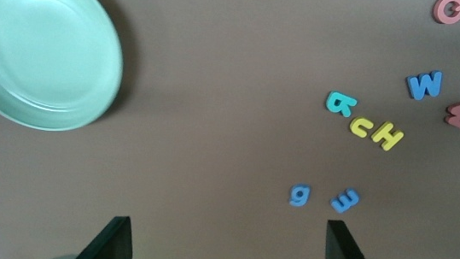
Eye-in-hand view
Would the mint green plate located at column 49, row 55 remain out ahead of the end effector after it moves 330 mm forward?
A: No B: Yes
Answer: A
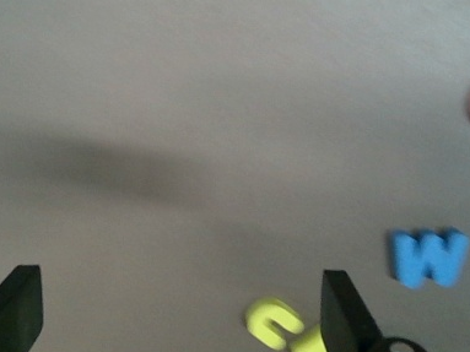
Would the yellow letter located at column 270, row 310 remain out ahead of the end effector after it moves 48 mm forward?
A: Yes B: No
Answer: A
